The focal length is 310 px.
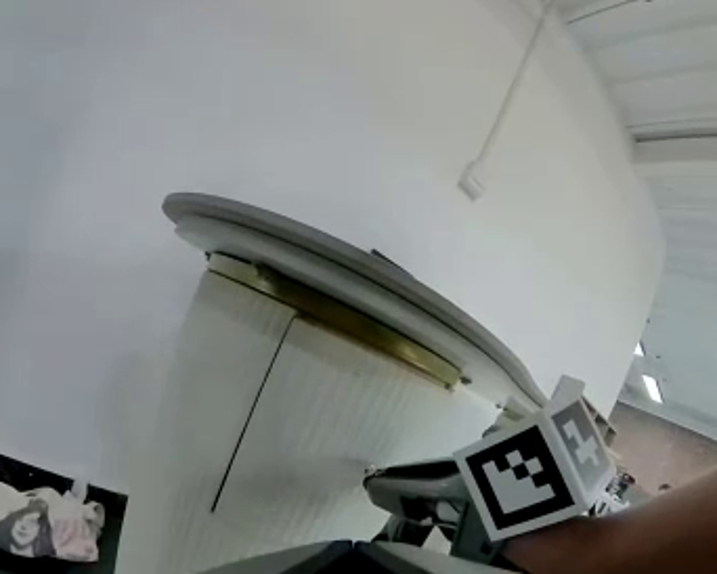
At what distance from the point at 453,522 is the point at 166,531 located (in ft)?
1.065

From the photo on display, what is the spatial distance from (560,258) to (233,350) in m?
1.414

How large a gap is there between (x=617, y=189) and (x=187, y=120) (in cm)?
197.7

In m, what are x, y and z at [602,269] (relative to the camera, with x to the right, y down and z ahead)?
(1.276, -0.166, 1.477)

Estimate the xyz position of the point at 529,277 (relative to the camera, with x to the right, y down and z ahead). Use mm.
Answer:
(666, -63, 1187)

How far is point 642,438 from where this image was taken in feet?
14.166

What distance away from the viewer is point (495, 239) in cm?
108.8

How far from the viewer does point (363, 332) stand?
0.950 feet

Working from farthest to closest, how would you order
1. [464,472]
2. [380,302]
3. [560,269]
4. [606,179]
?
1. [606,179]
2. [560,269]
3. [380,302]
4. [464,472]

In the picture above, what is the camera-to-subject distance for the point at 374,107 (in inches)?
34.24

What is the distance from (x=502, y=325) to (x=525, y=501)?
1081 mm

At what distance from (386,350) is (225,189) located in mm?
606

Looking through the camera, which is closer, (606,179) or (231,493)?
(231,493)

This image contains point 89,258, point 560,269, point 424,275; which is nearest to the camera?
point 89,258

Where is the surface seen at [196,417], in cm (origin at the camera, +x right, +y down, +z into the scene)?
(-16.9, 12.6, 28.4)

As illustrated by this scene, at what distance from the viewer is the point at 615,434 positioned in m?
1.575

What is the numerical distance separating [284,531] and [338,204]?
2.429 feet

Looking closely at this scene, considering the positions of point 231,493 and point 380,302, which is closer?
point 380,302

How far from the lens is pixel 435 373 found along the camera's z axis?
325 mm

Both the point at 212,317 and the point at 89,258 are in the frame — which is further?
the point at 89,258

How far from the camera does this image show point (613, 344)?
5.385ft

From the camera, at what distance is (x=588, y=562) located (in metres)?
0.120

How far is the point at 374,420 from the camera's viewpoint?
29.2cm
